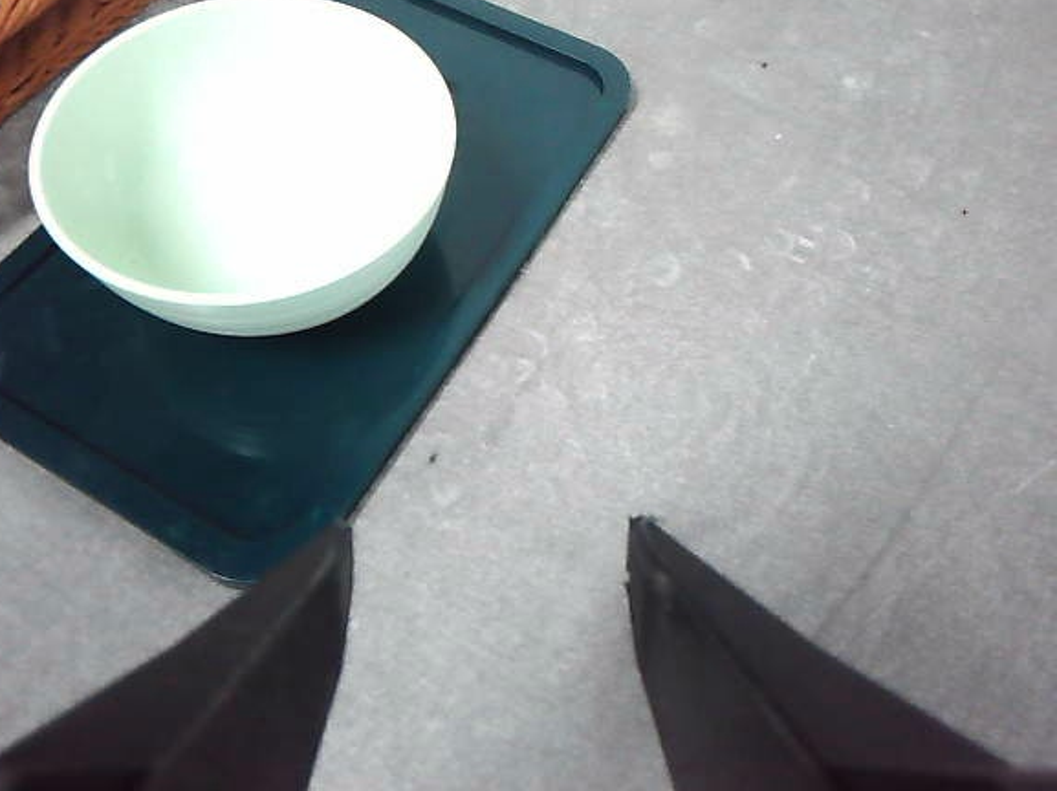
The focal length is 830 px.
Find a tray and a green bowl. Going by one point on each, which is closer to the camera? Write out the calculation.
Tray: pixel (228, 444), depth ≈ 27.7 cm
Green bowl: pixel (240, 163), depth ≈ 31.6 cm
Depths: 27.7 < 31.6
Closer: tray
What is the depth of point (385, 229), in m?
0.30
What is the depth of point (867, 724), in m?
0.07
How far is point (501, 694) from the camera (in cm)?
24.4
